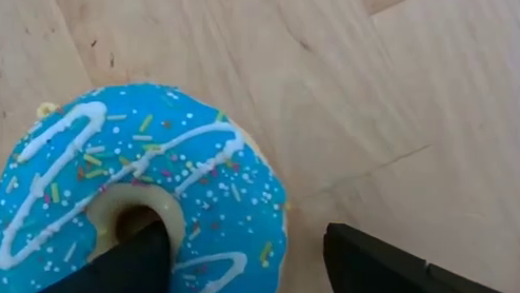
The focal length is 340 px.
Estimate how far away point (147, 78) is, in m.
0.114
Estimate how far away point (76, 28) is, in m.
0.115
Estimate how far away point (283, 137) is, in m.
0.113
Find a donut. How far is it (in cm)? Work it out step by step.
Position in the image: (132, 148)
Endpoints: (7, 163), (279, 270)
Apparent size = √((279 − 7)² + (270 − 163)²) = 292 px
Physical size ≈ 7.5 cm
Depth = focal length × physical size / apparent size = 340 × 7.5 / 292 = 8.7 cm
